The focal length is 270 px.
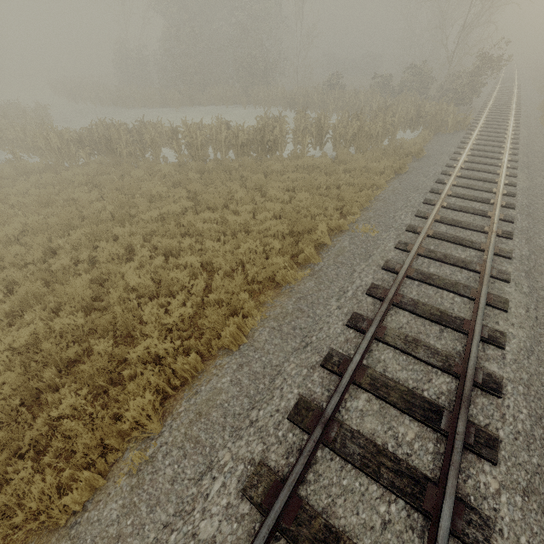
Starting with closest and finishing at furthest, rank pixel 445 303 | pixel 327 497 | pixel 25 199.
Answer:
pixel 327 497, pixel 445 303, pixel 25 199

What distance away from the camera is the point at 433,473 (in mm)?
3422

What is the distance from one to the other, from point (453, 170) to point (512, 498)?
38.0 feet

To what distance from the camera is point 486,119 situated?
17.8 metres

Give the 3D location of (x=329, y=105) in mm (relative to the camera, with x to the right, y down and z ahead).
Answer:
(4856, -14116, 23188)

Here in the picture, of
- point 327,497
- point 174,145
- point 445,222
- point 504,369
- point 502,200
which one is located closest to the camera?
point 327,497

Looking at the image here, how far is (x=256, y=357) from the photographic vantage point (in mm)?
4939

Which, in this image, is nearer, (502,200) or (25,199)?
(502,200)

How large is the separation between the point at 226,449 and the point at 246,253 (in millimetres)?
4894

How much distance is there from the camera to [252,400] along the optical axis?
4.35 meters

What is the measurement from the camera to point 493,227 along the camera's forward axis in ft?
24.2

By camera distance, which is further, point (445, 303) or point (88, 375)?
point (445, 303)

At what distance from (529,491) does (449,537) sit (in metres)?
1.26

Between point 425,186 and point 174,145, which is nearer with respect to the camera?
point 425,186

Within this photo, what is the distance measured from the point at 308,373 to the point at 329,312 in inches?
60.3

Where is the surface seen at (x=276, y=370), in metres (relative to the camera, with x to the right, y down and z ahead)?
(0.08, 1.72, 4.74)

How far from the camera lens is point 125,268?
23.5ft

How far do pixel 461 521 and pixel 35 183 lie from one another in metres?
17.3

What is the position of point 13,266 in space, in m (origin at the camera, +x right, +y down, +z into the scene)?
(-7.30, -0.14, 7.70)

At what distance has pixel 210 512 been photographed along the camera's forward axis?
3.21 meters

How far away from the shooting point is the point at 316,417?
392cm

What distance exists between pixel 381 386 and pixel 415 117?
1970 cm

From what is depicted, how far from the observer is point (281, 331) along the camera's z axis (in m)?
5.38
